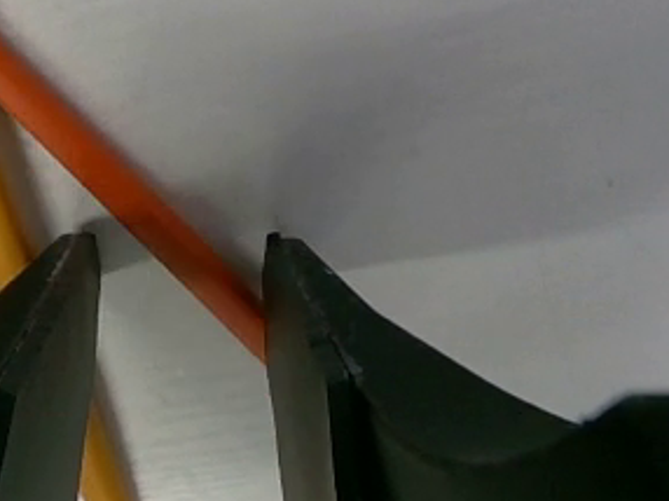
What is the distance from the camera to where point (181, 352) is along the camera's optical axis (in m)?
0.159

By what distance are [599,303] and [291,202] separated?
55 mm

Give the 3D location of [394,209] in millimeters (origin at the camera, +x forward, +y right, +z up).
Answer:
(147, 9, 7)

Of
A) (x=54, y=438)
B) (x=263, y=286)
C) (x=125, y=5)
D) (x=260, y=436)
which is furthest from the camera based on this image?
(x=260, y=436)

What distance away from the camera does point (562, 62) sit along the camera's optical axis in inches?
5.35

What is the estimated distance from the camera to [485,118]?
0.140 metres

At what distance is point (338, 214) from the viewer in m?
0.146

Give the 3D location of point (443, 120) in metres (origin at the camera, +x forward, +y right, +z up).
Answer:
(0.139, 0.016, 0.019)

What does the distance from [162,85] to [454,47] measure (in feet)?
0.138

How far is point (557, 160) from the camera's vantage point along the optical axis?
0.145 m

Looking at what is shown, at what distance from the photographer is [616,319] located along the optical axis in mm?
165

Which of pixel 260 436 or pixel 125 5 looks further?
pixel 260 436

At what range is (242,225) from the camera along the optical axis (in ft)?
0.476

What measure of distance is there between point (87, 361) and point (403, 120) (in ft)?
0.188

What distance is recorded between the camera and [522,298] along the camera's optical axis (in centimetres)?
16.0

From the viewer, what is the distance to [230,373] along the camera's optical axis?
6.38 inches

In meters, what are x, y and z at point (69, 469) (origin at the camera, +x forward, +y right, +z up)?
(0.112, -0.032, -0.026)

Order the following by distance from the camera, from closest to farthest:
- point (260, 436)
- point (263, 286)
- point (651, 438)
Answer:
point (651, 438) → point (263, 286) → point (260, 436)

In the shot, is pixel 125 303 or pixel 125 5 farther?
pixel 125 303

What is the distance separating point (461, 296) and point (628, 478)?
0.122m

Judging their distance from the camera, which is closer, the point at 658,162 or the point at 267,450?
the point at 658,162

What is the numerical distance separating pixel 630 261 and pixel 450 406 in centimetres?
8.5

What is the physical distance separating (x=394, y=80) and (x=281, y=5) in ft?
0.066
